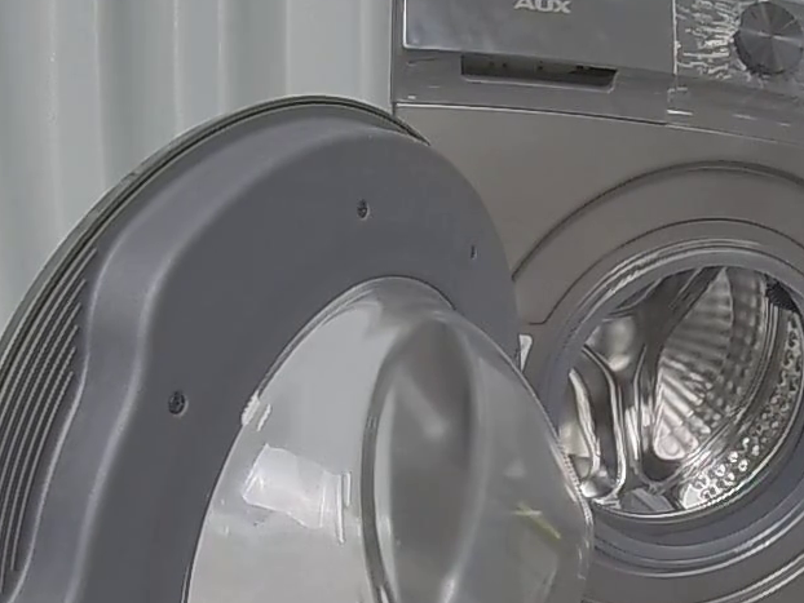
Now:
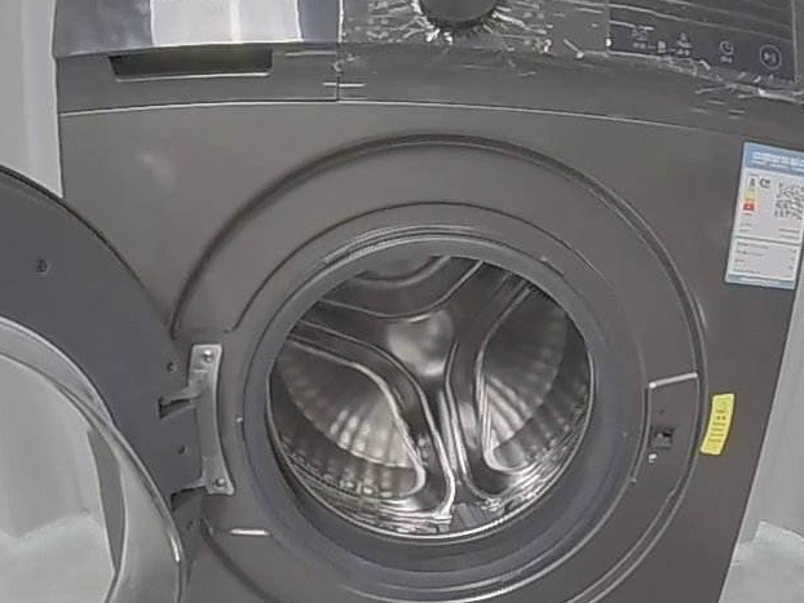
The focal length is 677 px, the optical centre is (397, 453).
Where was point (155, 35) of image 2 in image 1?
[508, 42]
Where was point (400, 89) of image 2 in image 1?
[717, 121]
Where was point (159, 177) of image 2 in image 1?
[503, 176]
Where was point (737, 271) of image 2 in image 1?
out of view
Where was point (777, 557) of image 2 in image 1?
out of view
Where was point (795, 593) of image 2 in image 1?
out of view
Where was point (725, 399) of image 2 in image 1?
out of view
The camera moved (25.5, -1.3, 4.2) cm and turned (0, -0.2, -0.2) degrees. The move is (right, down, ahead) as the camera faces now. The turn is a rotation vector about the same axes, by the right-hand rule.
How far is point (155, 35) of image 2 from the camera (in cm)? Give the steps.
In image 1: (508, 42)
Lens distortion: too large to triangulate
Depth ≈ 40.9 cm
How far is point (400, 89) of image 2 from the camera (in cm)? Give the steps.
In image 1: (717, 121)
Lens distortion: too large to triangulate
Depth ≈ 43.4 cm
